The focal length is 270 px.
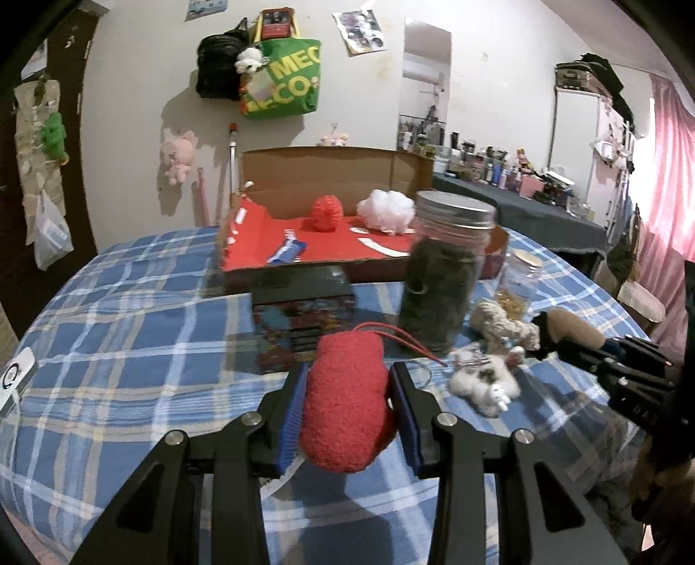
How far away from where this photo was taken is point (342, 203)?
49.2cm

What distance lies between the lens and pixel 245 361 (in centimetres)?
19.7

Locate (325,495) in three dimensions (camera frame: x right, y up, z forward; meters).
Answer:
(-0.013, -0.107, 0.119)

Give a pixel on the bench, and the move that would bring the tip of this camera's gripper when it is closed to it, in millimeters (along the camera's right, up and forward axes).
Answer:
(130, 348), offset (-205, -9, 56)

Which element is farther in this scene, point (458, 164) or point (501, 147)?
point (501, 147)

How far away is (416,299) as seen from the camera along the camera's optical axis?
19.4cm

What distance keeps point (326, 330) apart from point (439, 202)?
0.112 metres

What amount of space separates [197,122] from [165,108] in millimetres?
215

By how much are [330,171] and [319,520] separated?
49.8cm

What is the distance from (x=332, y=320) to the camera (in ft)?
0.576

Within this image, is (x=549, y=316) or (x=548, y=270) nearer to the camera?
(x=549, y=316)

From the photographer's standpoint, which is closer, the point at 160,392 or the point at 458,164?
the point at 160,392

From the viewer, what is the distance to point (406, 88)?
123.45 inches

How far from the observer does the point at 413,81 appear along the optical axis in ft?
10.160

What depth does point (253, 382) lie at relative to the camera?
0.571 ft

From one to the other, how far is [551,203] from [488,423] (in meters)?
1.633

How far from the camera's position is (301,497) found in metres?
0.116

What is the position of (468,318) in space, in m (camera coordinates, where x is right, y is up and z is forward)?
(0.129, -0.018, 0.264)
